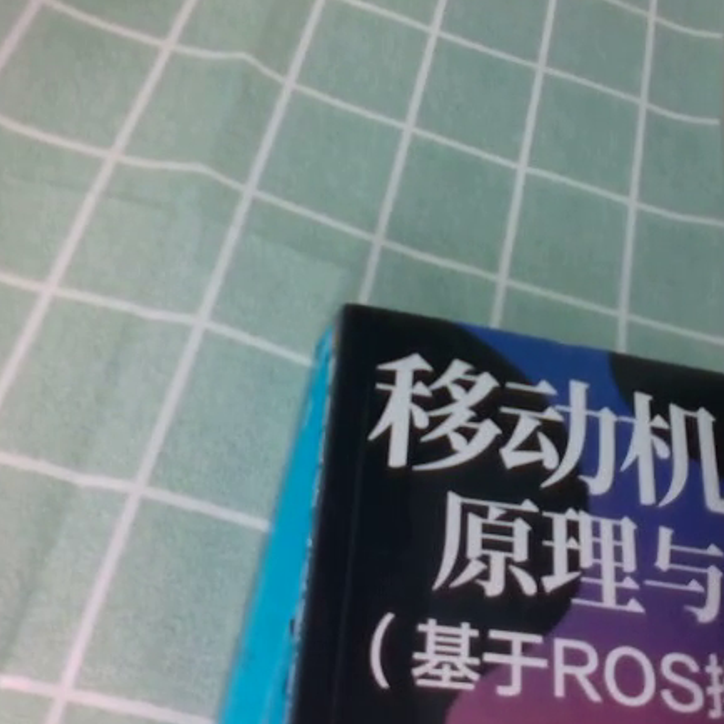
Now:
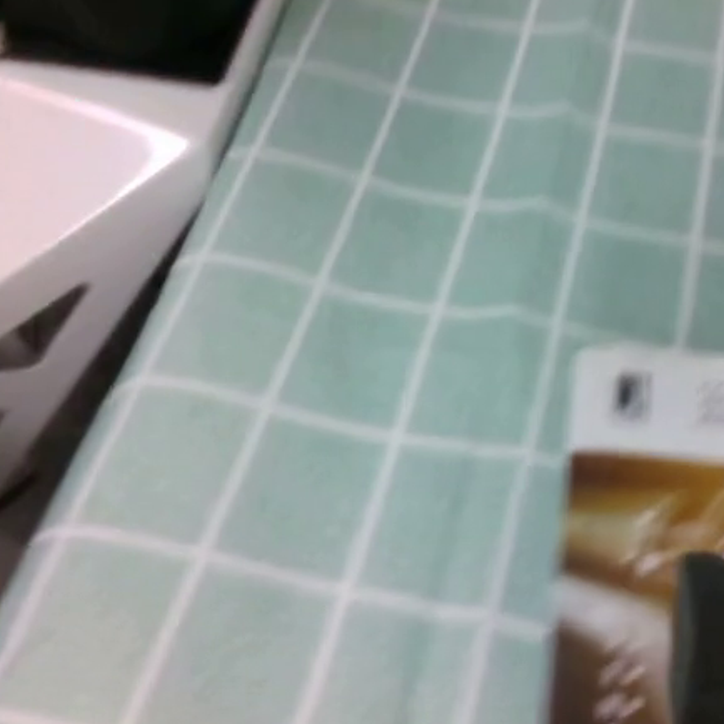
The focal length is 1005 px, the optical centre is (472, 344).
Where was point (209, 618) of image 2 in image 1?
out of view
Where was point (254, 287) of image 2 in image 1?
out of view
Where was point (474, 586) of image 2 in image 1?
[131, 472]
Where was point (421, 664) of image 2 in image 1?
[57, 552]
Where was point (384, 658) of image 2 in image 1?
[15, 543]
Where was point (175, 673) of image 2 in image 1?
out of view
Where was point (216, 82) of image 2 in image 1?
out of view
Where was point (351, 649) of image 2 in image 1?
out of view
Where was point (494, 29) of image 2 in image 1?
out of view
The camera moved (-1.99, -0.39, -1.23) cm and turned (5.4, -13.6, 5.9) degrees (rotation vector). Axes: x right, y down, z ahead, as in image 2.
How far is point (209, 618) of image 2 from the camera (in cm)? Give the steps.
Same point in image 1: out of view, so can't triangulate
Depth: about 27.4 cm
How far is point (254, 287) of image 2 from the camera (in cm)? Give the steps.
Same point in image 1: out of view, so can't triangulate
Depth: about 34.0 cm
